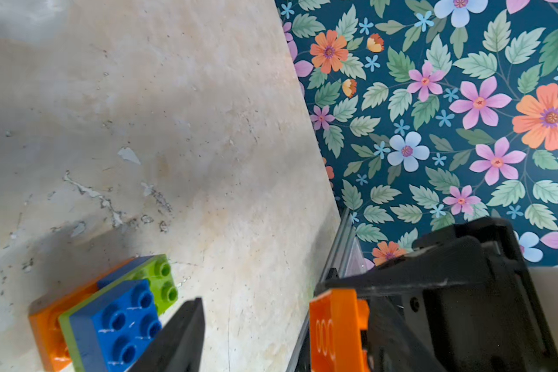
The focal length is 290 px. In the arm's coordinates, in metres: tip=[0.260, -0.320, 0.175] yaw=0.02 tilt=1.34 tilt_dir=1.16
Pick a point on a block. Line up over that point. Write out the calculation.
Block: pixel (338, 310)
Spot straight below the gripper: (90, 331)
Error right in the picture: about 0.021 m
Error up in the picture: about 0.003 m
Picture right, in the arm's axes = (cos(yaw), sin(yaw)) = (cos(0.02), sin(0.02)) = (1.000, 0.020)
Picture up, in the arm's axes = (-sin(yaw), cos(yaw)) = (-0.020, 1.000)
Move = error right * picture right + error up * picture up = 0.021 * (1.000, 0.020) + 0.003 * (-0.020, 1.000) = (0.021, 0.003) m
Goal = tip + move = (0.260, -0.320) + (0.021, 0.003) = (0.281, -0.317) m
Length of the move = sqrt(0.021^2 + 0.003^2) = 0.021 m
Lined up already (within 0.02 m)? 0.021 >= 0.02, so no
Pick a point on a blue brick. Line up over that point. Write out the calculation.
Blue brick: pixel (117, 325)
Spot straight below the gripper: (90, 331)
Error right in the picture: about 0.009 m
Error up in the picture: about 0.003 m
Picture right, in the arm's axes = (cos(yaw), sin(yaw)) = (cos(0.02), sin(0.02)) = (1.000, 0.020)
Picture up, in the arm's axes = (-sin(yaw), cos(yaw)) = (-0.020, 1.000)
Move = error right * picture right + error up * picture up = 0.009 * (1.000, 0.020) + 0.003 * (-0.020, 1.000) = (0.009, 0.003) m
Goal = tip + move = (0.260, -0.320) + (0.009, 0.003) = (0.269, -0.317) m
Length of the move = sqrt(0.009^2 + 0.003^2) = 0.009 m
Lined up already (within 0.02 m)? 0.009 < 0.02, so yes
